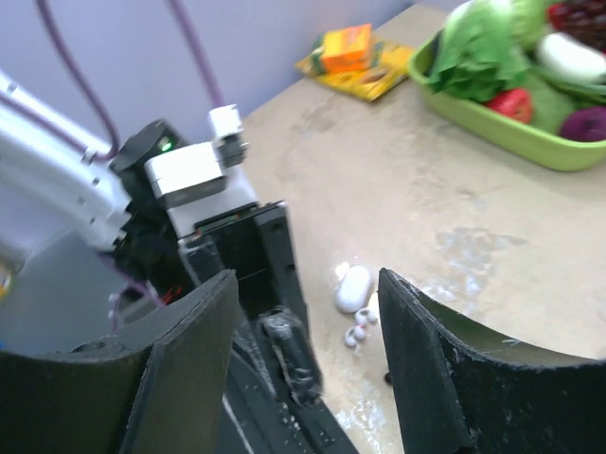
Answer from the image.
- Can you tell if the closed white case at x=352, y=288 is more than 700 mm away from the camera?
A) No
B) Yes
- A)
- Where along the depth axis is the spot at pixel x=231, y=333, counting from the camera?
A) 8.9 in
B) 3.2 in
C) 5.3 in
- C)
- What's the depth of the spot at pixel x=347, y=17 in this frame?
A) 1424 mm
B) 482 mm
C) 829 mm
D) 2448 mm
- C)
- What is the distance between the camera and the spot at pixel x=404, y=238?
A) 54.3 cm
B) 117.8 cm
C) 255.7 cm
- A)
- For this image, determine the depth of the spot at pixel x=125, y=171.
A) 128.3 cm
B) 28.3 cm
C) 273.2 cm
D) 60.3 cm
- B)
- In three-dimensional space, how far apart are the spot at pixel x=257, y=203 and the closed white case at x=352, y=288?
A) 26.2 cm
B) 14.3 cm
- A)
